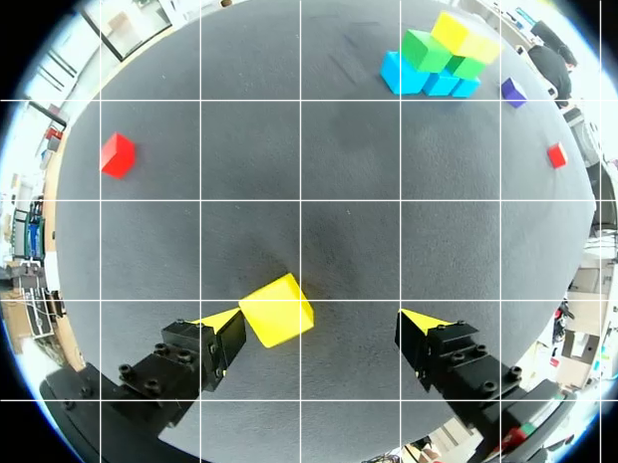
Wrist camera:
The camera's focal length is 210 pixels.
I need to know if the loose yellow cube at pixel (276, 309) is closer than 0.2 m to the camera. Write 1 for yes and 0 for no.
1
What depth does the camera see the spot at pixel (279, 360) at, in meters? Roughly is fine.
0.12 m.
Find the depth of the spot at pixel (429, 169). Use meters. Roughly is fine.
0.14 m.
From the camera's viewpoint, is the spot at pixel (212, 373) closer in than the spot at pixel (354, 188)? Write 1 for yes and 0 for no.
1
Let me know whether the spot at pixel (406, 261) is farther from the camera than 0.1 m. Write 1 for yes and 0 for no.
1
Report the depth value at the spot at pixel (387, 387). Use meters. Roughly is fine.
0.12 m.
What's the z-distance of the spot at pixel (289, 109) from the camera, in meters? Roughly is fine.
0.14 m.
